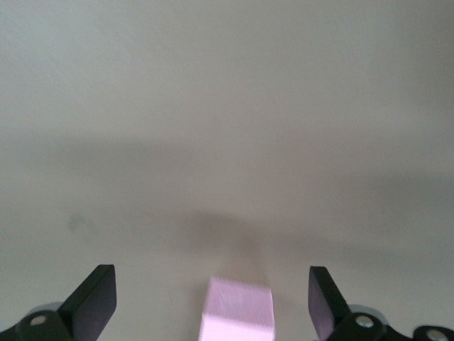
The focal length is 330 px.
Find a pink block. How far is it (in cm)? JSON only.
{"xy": [238, 322], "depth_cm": 26.0}
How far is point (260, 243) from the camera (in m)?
0.30
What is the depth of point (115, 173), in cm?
30.4
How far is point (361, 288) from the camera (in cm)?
30.6
